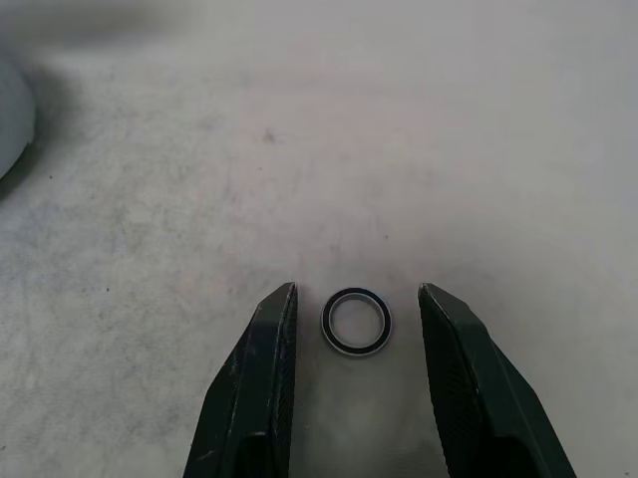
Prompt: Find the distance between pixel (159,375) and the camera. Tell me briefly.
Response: From the lens, pixel (159,375) is about 102 mm away.

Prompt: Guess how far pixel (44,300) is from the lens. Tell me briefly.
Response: Pixel (44,300) has a depth from the camera of 111 mm.

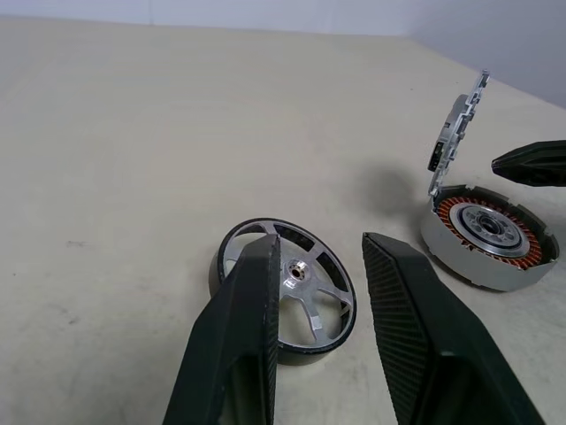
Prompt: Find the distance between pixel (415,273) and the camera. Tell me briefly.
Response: From the lens, pixel (415,273) is about 75 mm away.

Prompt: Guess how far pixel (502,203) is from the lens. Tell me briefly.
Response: Pixel (502,203) has a depth from the camera of 278 mm.

